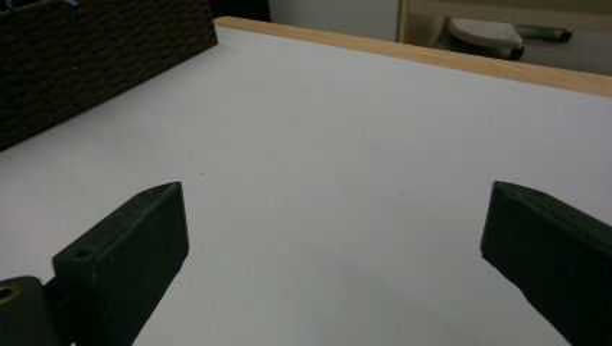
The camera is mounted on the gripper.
Quick one: pixel [530, 238] or pixel [381, 78], which is farther out from the camera?
Pixel [381, 78]
From where the camera stands, is pixel [87, 38] or pixel [556, 188] closer?
Pixel [556, 188]
So how far away from us is pixel [65, 78] in this picture?
Around 14.7 inches
Please report the distance between the lens and pixel [85, 299].
Around 2.4 inches
